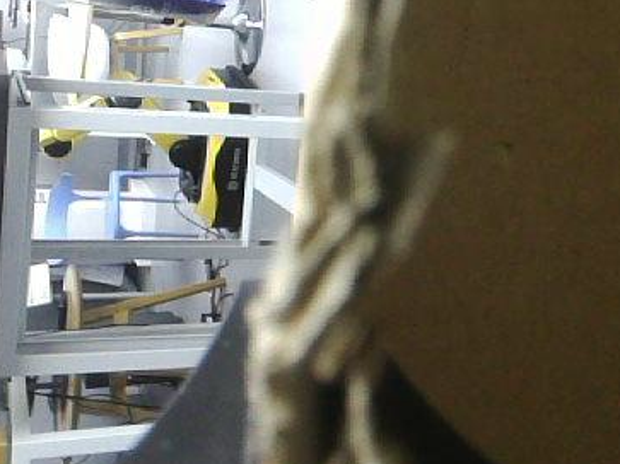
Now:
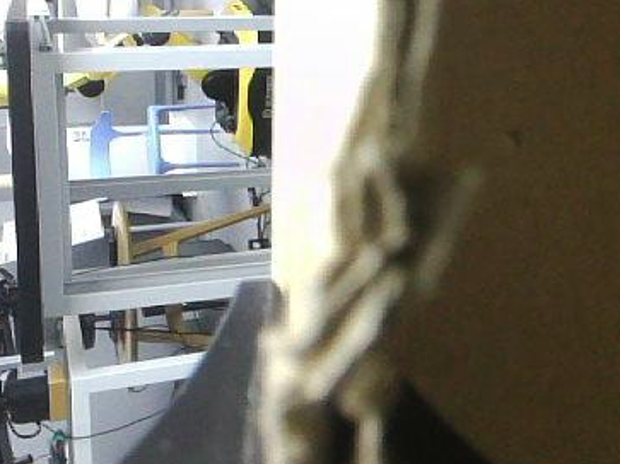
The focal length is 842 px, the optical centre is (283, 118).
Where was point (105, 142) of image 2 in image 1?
[63, 205]
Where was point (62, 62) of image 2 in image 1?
[37, 117]
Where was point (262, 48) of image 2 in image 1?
[233, 118]
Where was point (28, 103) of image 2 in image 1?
[2, 154]
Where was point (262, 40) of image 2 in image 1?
[233, 110]
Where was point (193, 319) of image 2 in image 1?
[137, 394]
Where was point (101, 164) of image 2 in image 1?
[58, 227]
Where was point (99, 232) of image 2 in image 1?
[48, 298]
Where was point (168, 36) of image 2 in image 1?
[139, 101]
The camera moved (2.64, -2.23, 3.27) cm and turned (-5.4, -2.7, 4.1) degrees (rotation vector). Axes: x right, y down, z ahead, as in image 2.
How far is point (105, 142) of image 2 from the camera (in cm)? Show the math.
Same point in image 1: (63, 205)
Lens distortion: small
With the camera's turn undone = (63, 205) rotated by (5.4, 2.7, -4.1) degrees = (110, 139)
Shift in x = 110 - 105 = 5 px, too small to triangulate
Depth ~ 479.2 cm
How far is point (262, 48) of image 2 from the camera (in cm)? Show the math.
Same point in image 1: (233, 118)
Lens distortion: small
With the camera's turn undone = (233, 118) rotated by (5.4, 2.7, -4.1) degrees = (270, 41)
Shift in x = 270 - 262 = 8 px, too small to triangulate
Depth ~ 201.1 cm
